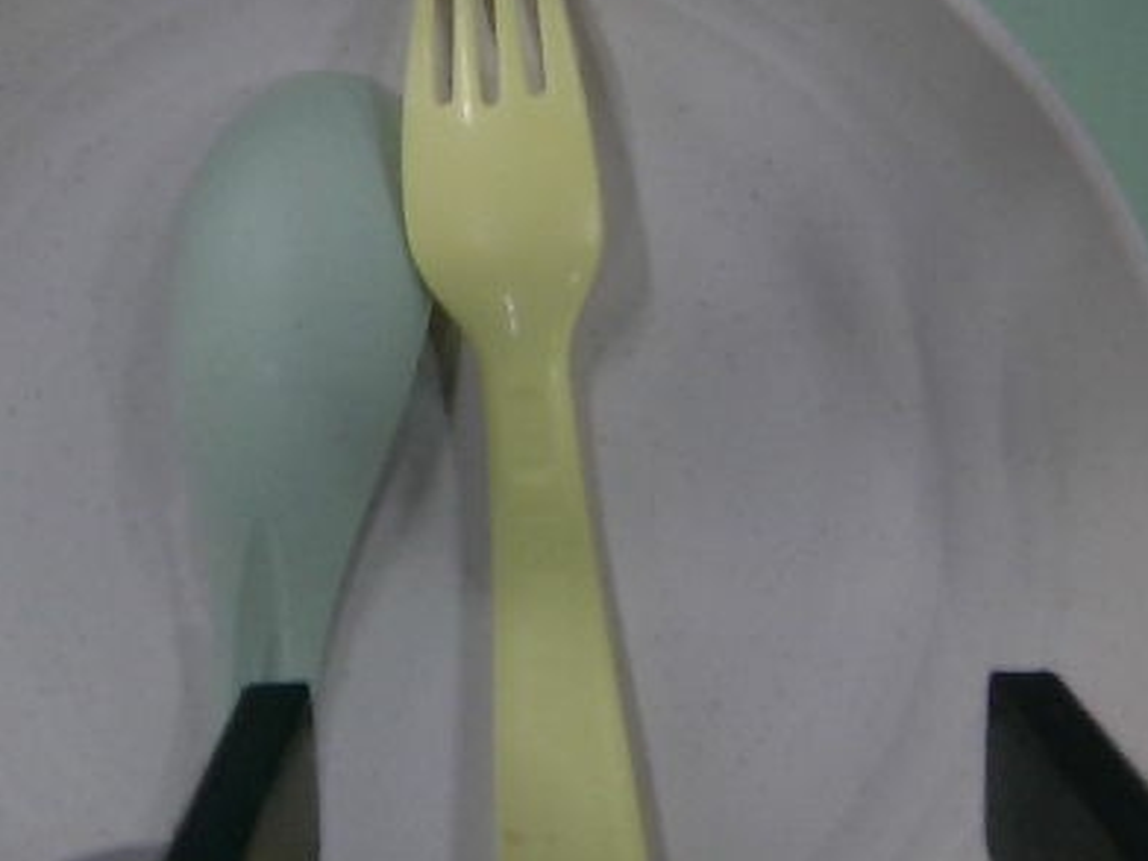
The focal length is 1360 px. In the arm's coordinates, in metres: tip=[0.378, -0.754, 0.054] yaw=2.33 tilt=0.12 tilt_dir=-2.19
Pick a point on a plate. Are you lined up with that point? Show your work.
Plate: at (894, 418)
Where the gripper would land: (636, 655)
Offset right in the picture: about 0.036 m
Offset up in the picture: about 0.033 m
Picture right, in the arm's axes = (cos(yaw), sin(yaw)) = (cos(2.33), sin(2.33)) = (-0.688, 0.725)
Picture up, in the arm's axes = (-sin(yaw), cos(yaw)) = (-0.725, -0.688)
Move = offset right * picture right + offset up * picture up = 0.036 * (-0.688, 0.725) + 0.033 * (-0.725, -0.688) = (-0.049, 0.003) m
Target = tip + move = (0.378, -0.754) + (-0.049, 0.003) = (0.329, -0.751) m
Distance to move = sqrt((-0.049)^2 + 0.003^2) = 0.049 m
Lined up (within 0.02 m)? 0.049 >= 0.02, so no
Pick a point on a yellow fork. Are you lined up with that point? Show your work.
Yellow fork: at (494, 154)
Where the gripper would land: (636, 655)
Offset right in the picture: about -0.017 m
Offset up in the picture: about 0.070 m
Picture right, in the arm's axes = (cos(yaw), sin(yaw)) = (cos(2.33), sin(2.33)) = (-0.688, 0.725)
Picture up, in the arm's axes = (-sin(yaw), cos(yaw)) = (-0.725, -0.688)
Move = offset right * picture right + offset up * picture up = -0.017 * (-0.688, 0.725) + 0.070 * (-0.725, -0.688) = (-0.039, -0.060) m
Target = tip + move = (0.378, -0.754) + (-0.039, -0.060) = (0.339, -0.814) m
Distance to move = sqrt((-0.039)^2 + (-0.060)^2) = 0.072 m
Lined up (within 0.02 m)? 0.072 >= 0.02, so no
